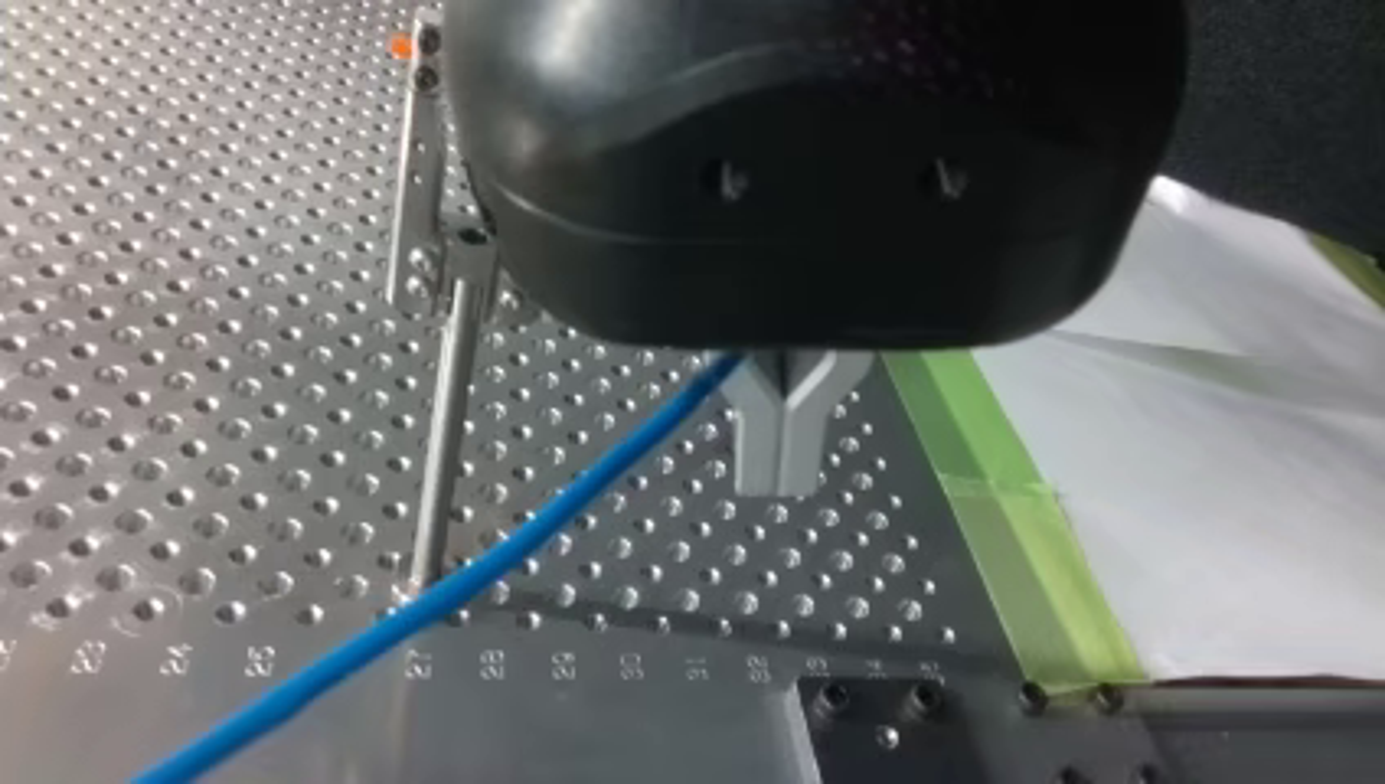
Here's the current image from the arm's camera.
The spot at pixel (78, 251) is 0.000 meters above the table.
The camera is 0.243 meters above the table.
